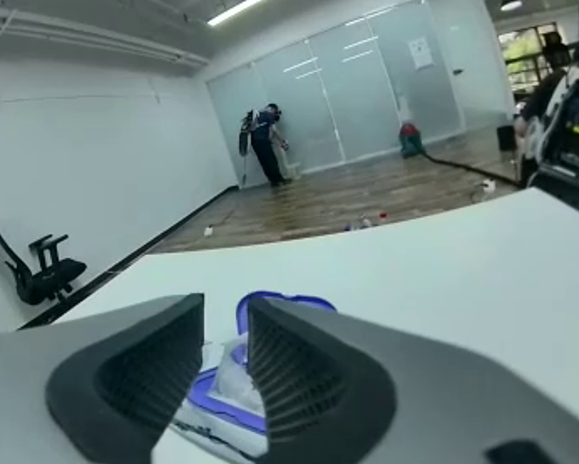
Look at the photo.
closest to lens, the spot at pixel 367,235 or the spot at pixel 203,114	The spot at pixel 367,235.
distance from camera to the spot at pixel 44,79	1.53m.
sensor-to-spot at pixel 368,121 distance	4.00m.
